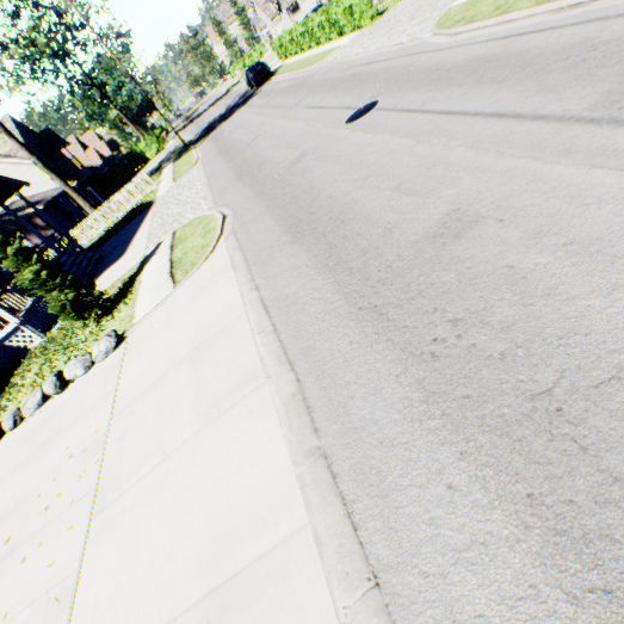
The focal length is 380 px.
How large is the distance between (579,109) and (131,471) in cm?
828

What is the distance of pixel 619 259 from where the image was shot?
3.44 m

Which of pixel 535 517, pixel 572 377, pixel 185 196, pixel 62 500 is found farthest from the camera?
pixel 185 196

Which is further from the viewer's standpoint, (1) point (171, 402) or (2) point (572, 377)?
(1) point (171, 402)

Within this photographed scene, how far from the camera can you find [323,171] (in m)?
9.88

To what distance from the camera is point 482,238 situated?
186 inches

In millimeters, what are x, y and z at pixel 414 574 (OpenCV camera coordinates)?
(745, 1899, 2639)

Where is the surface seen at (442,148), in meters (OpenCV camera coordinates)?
(2.39, -2.96, 7.03)

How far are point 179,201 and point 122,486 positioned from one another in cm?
1564

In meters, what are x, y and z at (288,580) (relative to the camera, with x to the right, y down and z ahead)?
(-0.20, 2.27, 3.12)

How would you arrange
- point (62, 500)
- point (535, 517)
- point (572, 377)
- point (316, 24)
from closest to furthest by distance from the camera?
point (535, 517) → point (572, 377) → point (62, 500) → point (316, 24)

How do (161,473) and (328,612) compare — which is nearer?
(328,612)

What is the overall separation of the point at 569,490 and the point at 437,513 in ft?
3.04

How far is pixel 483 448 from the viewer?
297 cm

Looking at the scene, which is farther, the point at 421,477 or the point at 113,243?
the point at 113,243

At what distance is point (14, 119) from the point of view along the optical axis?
41581mm

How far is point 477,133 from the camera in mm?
6665

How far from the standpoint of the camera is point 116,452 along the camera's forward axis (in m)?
6.20

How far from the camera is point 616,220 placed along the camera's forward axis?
12.4 feet

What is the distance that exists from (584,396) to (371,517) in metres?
1.93

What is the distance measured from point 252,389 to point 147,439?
2.05 metres

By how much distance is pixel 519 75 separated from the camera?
23.9 ft

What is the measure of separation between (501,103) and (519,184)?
2.85 meters
